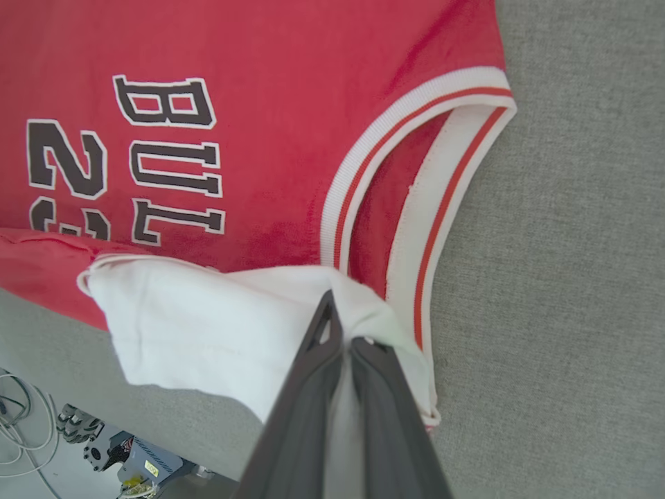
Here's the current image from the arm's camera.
Depth to the surface at (507, 350), please.
(A) 90 mm (B) 158 mm
Answer: B
Is the surface at (43, 72) or is the surface at (418, 46) the farther one from the camera?
(A) the surface at (418, 46) (B) the surface at (43, 72)
Answer: B
distance camera the surface at (419, 320)
(A) 291 mm (B) 161 mm
Answer: B
Compute the depth of the surface at (422, 134) in camera coordinates.
(A) 148 mm (B) 278 mm
Answer: A
Estimate the camera's range to the surface at (479, 194).
(A) 150 mm (B) 44 mm (C) 278 mm (D) 81 mm
Answer: A
What distance separates the surface at (660, 457) from the camera?
(A) 147 mm (B) 72 mm
Answer: A
What is the distance between the surface at (43, 72) and the surface at (479, 194), measured point to point?
(A) 268 mm (B) 107 mm (C) 170 mm (D) 68 mm
Answer: A
